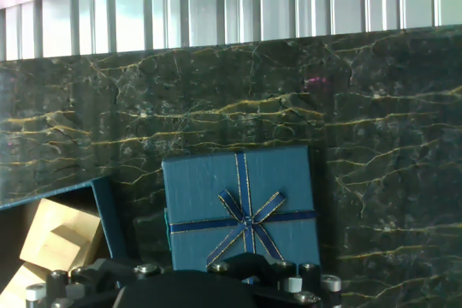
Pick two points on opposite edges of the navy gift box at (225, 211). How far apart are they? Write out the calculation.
True size ≈ 14.7 cm
Endpoints: (167, 217), (312, 204)
Apparent size = √((312 - 167)² + (217 - 204)²) = 146 px
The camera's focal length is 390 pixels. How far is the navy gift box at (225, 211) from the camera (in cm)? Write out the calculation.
Depth = focal length × true size / apparent size = 390 × 14.7 / 146 = 39.3 cm
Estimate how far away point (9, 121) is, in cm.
41.7
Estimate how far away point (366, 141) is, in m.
0.424
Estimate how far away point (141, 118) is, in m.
0.420
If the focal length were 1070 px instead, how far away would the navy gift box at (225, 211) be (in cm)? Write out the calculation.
Depth = focal length × true size / apparent size = 1070 × 14.7 / 146 = 107.7 cm
